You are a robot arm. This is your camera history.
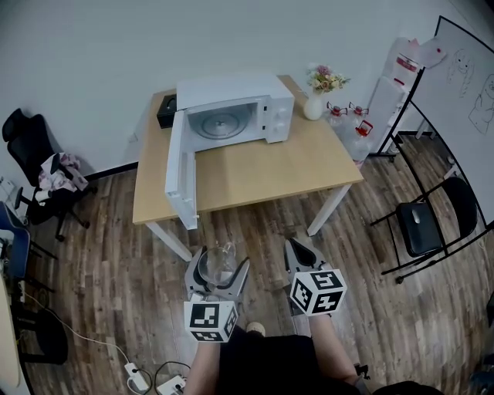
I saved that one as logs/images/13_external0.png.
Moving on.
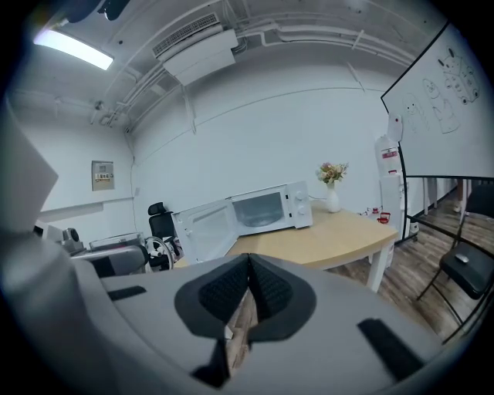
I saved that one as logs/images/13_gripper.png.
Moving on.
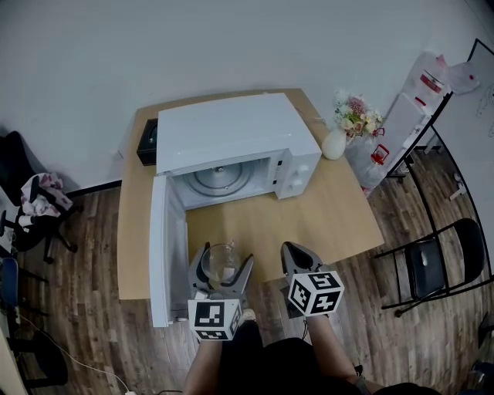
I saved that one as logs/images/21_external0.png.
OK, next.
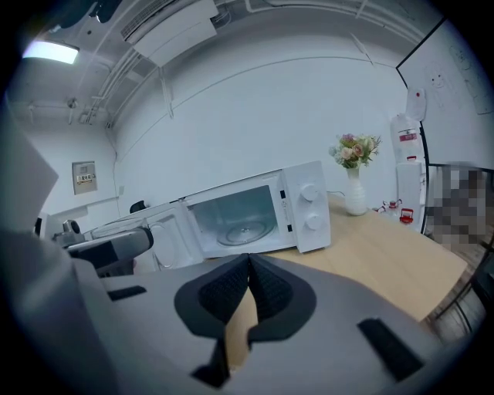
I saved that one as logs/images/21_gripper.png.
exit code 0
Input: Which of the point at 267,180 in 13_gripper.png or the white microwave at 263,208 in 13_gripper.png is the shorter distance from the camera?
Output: The white microwave at 263,208 in 13_gripper.png.
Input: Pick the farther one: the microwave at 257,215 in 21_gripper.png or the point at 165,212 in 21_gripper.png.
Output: The microwave at 257,215 in 21_gripper.png.
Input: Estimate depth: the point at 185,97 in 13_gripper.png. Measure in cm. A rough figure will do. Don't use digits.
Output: One hundred forty-seven centimetres.
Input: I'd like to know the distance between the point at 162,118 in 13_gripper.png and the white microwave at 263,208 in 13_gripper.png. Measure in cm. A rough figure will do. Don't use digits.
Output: Two hundred fifty-seven centimetres.
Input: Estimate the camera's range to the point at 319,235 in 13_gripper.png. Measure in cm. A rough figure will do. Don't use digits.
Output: Forty-eight centimetres.
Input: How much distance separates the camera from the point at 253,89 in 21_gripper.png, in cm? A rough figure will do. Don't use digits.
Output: Ninety-two centimetres.
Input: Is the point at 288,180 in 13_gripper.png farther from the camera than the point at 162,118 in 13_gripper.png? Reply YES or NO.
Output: NO.
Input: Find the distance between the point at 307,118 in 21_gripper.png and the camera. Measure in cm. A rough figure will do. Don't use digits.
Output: Eighty-eight centimetres.
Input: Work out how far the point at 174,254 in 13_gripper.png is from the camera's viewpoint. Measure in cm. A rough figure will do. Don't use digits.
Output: One hundred forty-four centimetres.
